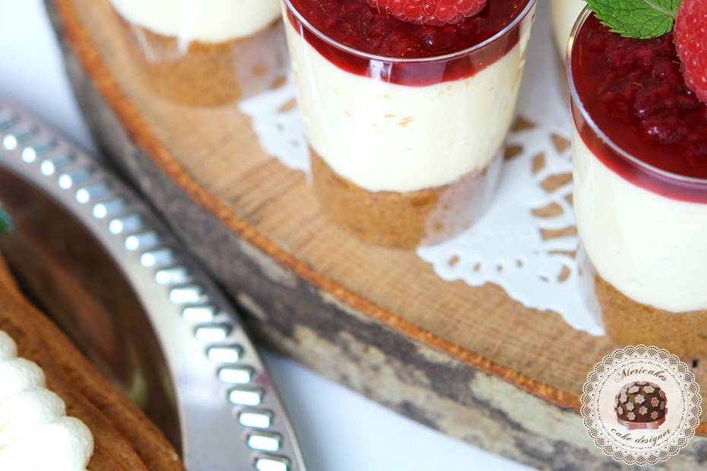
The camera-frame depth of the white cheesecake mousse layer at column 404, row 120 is 31.6cm.
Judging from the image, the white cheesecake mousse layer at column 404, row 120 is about 4.8cm long.
